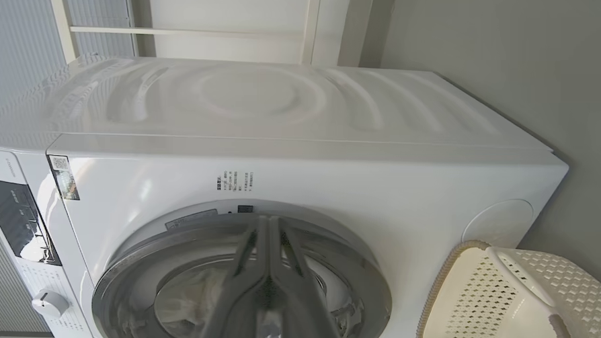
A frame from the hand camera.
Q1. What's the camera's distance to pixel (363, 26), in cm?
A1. Somewhere near 109.0 cm.

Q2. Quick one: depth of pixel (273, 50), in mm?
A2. That's 1175 mm.

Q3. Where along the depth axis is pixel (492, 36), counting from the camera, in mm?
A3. Roughly 646 mm from the viewpoint.

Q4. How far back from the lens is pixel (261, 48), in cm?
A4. Somewhere near 116.4 cm.

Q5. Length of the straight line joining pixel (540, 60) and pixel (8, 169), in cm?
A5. Estimated: 75.2 cm.

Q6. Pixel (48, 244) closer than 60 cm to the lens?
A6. Yep.

